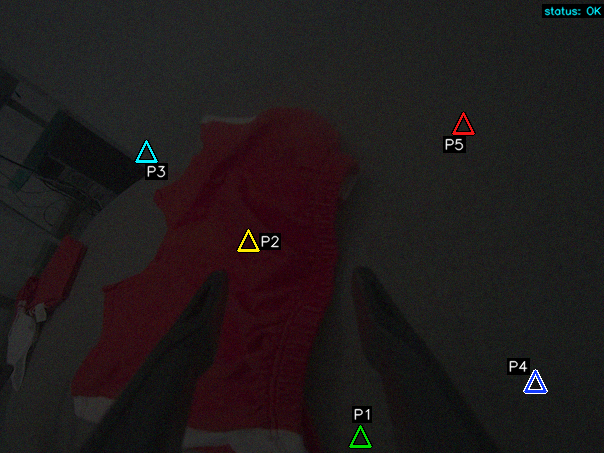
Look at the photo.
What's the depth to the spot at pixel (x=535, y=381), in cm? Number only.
13.4
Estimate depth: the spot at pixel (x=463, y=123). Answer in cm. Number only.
21.4
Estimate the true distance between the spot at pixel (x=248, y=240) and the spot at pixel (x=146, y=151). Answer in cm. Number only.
80.0
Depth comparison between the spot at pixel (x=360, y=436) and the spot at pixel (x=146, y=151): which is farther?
spot at pixel (x=146, y=151)
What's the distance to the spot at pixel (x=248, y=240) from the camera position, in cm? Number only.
23.2
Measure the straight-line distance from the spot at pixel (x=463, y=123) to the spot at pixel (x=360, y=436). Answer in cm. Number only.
20.1
